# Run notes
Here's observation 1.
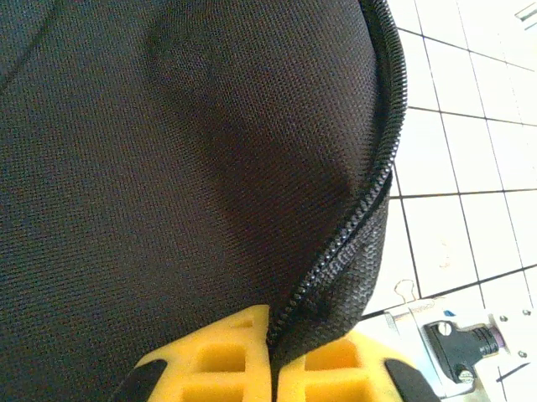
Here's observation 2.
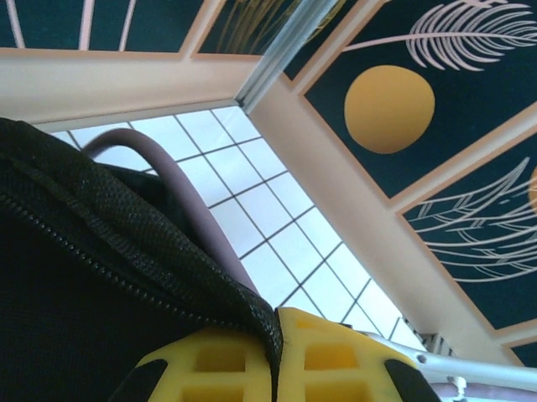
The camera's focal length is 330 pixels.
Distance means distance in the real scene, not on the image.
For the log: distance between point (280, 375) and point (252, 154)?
About 66.9 centimetres apart.
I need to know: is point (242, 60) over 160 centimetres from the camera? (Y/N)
N
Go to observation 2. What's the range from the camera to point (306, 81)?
Depth: 75.3 centimetres.
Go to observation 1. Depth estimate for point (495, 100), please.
I'd estimate 46.5 centimetres.
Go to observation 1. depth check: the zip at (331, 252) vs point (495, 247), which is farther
Point (495, 247).
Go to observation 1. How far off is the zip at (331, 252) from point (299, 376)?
Somewhere around 2.4 centimetres.
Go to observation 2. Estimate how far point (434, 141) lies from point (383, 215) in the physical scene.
approx 19.2 centimetres
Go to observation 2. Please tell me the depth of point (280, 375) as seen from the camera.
Looks like 6.1 centimetres.
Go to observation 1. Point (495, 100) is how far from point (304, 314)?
About 53.3 centimetres apart.
